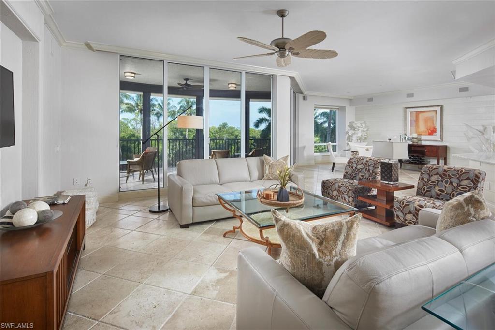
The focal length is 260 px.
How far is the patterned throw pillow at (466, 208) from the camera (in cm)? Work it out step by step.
Opposite edges: (435, 226), (490, 211)
Physical size ≈ 32.7 cm
Apparent size = √((490 − 435)² + (226 − 211)²) = 57 px
Distance = focal length × physical size ÷ apparent size = 260 × 32.7 ÷ 57 = 149.2 cm
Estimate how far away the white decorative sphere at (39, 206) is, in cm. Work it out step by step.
Opposite edges: (28, 207), (47, 203)
Physical size ≈ 15.4 cm
Apparent size = √((47 − 28)² + (207 − 203)²) = 19 px
Distance = focal length × physical size ÷ apparent size = 260 × 15.4 ÷ 19 = 210.7 cm
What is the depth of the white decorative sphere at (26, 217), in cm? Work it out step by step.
Opposite edges: (12, 217), (37, 217)
Physical size ≈ 17.1 cm
Apparent size = 37 − 12 = 25 px
Distance = focal length × physical size ÷ apparent size = 260 × 17.1 ÷ 25 = 177.8 cm
